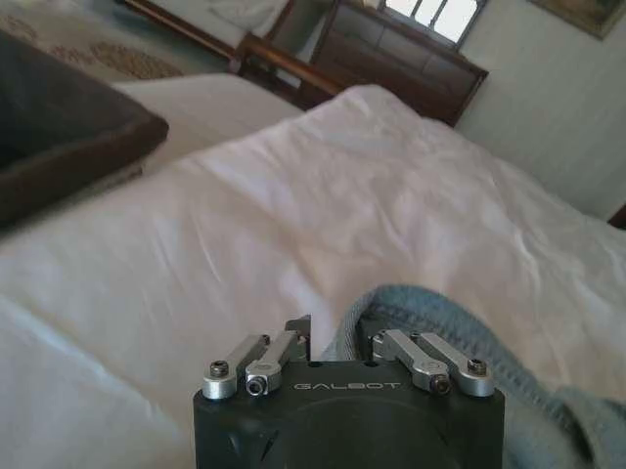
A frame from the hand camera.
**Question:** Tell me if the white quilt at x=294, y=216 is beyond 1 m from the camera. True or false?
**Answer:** false

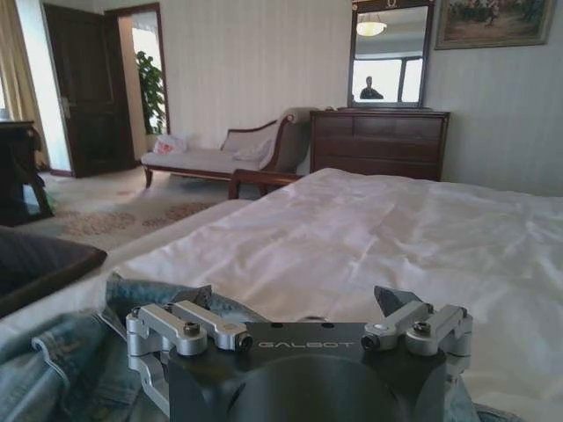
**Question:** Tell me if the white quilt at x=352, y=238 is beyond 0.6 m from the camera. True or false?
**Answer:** true

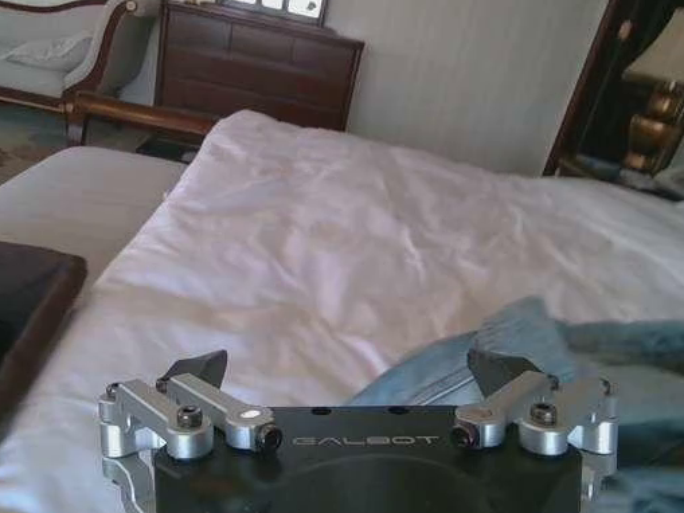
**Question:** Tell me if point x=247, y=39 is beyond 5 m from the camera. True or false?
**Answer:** false

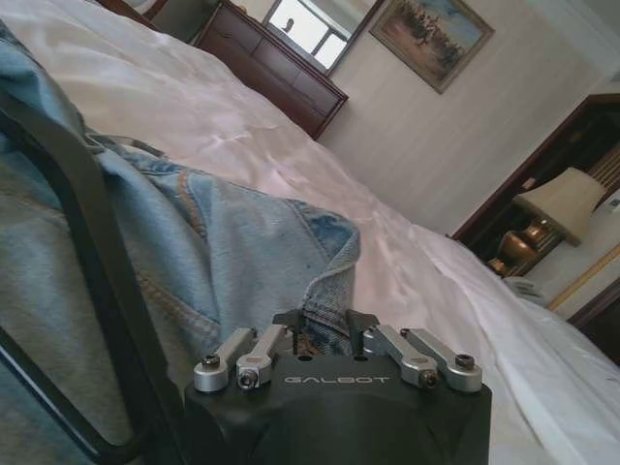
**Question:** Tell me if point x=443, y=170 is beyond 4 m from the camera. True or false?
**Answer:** false

